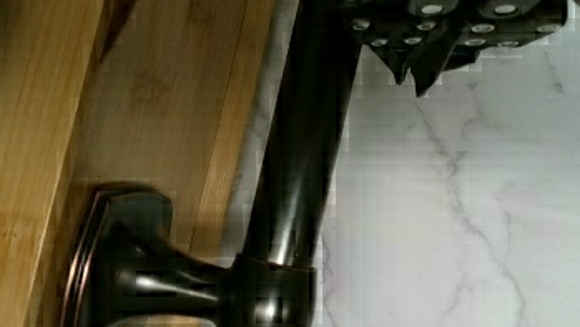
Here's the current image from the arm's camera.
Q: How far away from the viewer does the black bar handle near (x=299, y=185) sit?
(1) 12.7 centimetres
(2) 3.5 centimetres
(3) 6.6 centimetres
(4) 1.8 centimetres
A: 1
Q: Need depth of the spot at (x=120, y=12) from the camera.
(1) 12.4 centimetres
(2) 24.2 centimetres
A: 1
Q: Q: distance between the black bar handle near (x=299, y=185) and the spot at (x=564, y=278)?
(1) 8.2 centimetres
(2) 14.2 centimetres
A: 2
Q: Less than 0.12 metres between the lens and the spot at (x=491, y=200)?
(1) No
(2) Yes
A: 1
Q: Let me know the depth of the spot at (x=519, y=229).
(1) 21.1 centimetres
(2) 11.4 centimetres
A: 1
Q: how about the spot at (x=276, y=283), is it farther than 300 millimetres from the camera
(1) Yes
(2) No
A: 2
